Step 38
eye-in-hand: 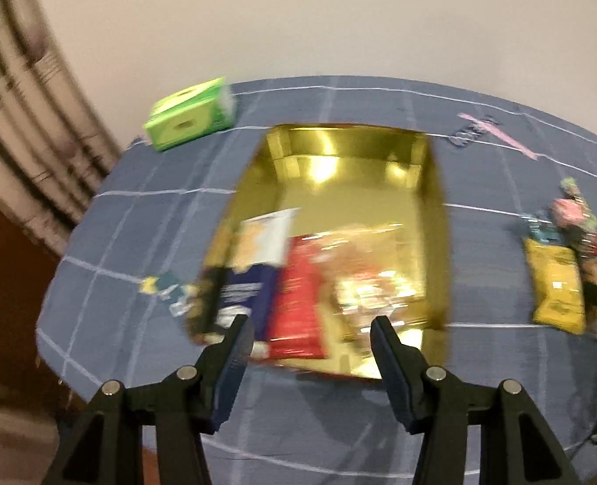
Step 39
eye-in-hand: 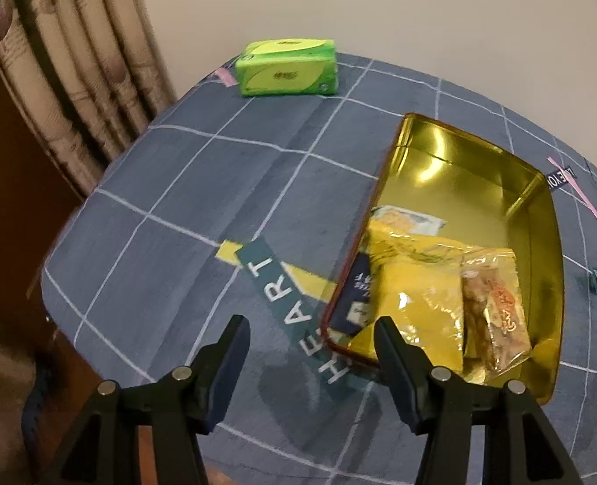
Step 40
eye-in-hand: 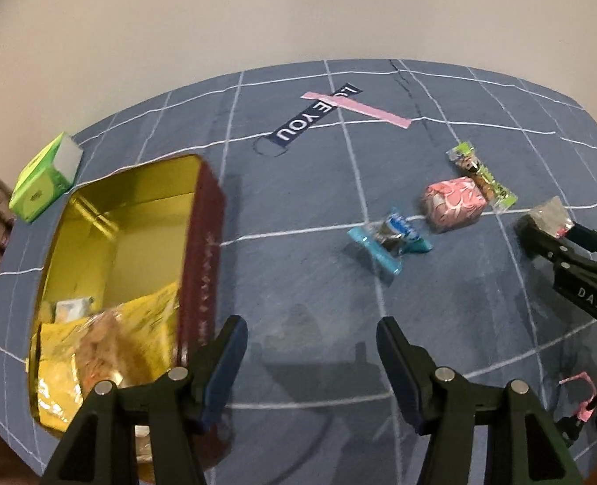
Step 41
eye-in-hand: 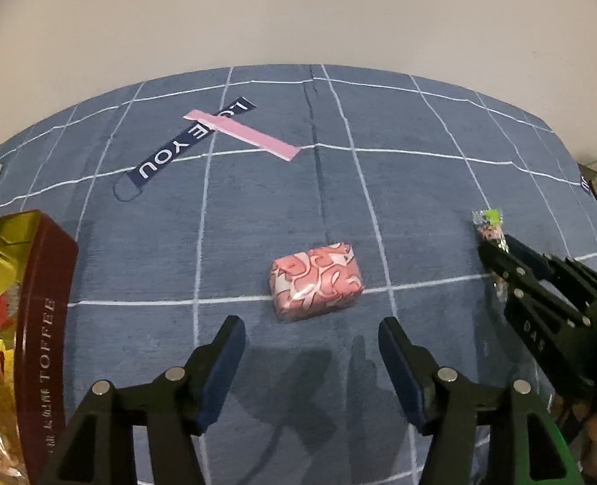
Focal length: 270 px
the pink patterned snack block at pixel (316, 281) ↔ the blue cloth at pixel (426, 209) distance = 0.119 m.
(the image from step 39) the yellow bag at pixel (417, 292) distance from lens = 0.143 m.
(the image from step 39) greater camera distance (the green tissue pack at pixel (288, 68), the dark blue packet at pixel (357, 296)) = The green tissue pack.
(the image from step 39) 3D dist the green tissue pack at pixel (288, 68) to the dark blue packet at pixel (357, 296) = 0.296 m.
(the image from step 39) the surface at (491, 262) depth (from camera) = 0.168 m.
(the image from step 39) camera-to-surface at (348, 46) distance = 0.401 m.
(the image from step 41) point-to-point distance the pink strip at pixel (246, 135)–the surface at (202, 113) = 0.065 m.
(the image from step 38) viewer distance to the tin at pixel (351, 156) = 0.296 m.
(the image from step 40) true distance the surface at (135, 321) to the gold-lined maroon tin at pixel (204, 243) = 0.085 m.
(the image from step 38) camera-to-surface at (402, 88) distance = 0.380 m.
